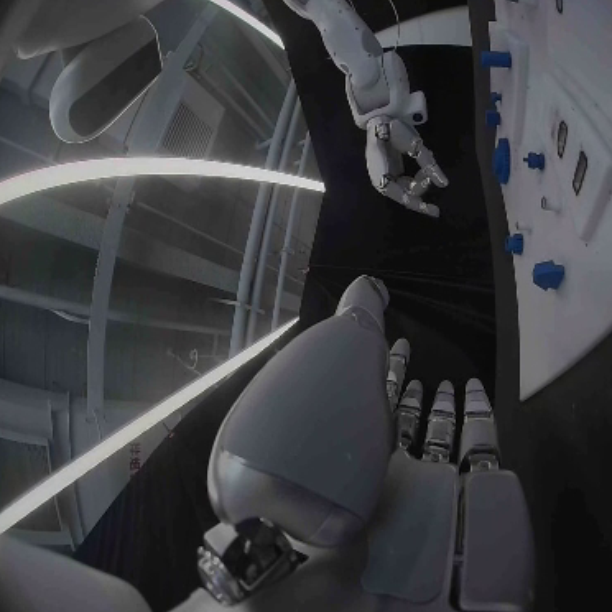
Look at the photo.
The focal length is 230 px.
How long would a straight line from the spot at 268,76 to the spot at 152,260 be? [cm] 238.2
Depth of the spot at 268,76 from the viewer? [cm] 243.7
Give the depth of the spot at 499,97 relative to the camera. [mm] 163
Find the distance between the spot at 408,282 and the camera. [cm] 100.5
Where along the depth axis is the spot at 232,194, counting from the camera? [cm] 228.9
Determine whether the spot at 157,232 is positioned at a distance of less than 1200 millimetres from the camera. no
